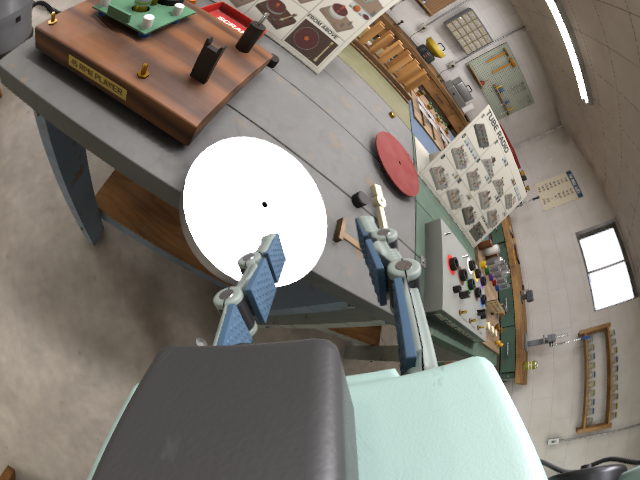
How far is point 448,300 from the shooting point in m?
0.450

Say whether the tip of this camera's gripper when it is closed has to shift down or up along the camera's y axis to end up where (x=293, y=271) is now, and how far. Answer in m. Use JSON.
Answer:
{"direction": "down", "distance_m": 0.025}

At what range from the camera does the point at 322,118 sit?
16.47 inches

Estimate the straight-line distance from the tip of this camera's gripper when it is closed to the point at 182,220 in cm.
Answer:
13.6

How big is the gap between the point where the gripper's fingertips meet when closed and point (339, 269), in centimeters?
17.3

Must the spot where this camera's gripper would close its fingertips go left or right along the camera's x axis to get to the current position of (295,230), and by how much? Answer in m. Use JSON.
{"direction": "left", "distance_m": 0.026}

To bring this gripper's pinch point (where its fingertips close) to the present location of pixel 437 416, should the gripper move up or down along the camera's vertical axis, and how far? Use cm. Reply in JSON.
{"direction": "down", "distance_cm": 2.3}

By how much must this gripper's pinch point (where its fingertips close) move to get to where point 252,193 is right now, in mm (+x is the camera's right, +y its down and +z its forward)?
(-70, -57, 83)

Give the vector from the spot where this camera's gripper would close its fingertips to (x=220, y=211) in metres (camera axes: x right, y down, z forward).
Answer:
(-0.093, -0.035, 0.054)

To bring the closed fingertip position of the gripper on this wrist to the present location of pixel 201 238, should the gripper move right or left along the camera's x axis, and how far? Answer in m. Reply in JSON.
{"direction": "left", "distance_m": 0.104}

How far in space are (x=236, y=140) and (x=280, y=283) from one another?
0.165 m

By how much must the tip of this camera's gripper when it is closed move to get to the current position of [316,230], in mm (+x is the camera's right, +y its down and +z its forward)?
(-3, -19, 128)

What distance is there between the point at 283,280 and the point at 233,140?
16.3 centimetres

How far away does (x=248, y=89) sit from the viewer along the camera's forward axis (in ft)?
1.057

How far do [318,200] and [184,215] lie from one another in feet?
0.547

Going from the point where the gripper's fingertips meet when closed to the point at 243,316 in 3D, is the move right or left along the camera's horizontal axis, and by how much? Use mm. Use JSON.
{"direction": "left", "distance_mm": 38}

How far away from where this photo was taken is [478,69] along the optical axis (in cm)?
202.8

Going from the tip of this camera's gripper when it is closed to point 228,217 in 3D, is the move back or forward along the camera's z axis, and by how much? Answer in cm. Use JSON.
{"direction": "forward", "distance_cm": 5.8}

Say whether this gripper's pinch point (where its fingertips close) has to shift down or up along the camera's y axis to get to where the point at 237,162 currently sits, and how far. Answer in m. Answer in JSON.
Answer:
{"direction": "up", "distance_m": 0.091}

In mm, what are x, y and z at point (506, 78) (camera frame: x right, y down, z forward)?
(2186, -1893, 1961)
